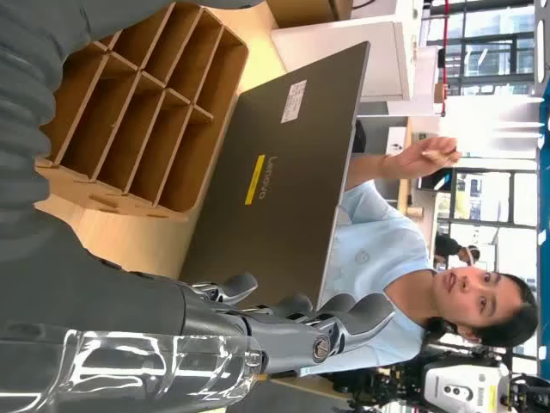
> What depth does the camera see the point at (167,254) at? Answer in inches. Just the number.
20.1
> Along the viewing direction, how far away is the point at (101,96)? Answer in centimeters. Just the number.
33.2
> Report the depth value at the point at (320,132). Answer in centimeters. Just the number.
45.7
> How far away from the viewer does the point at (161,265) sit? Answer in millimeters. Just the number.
505
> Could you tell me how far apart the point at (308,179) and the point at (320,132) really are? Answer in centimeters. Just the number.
6.5
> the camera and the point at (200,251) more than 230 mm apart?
yep
